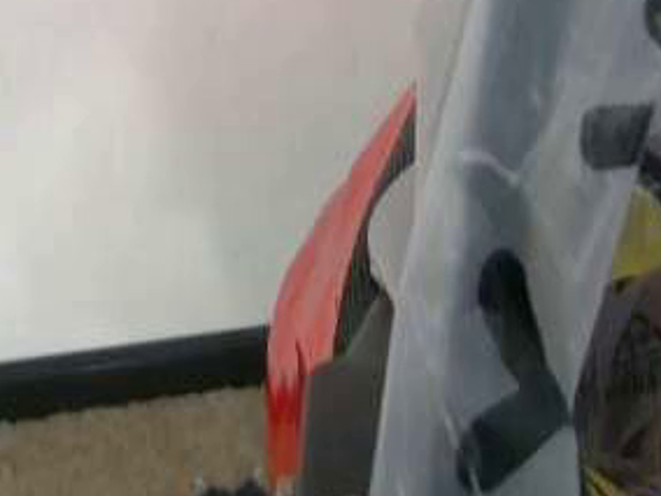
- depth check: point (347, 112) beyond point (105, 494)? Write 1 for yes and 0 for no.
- 0
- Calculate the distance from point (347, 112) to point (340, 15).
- About 5.4 centimetres
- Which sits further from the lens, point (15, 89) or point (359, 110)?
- Point (359, 110)
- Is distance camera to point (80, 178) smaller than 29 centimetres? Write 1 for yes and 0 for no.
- 0
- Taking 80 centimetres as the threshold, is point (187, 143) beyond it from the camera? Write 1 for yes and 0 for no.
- 0
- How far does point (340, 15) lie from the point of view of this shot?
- About 38.1 centimetres
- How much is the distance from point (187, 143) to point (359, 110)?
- About 9.5 centimetres
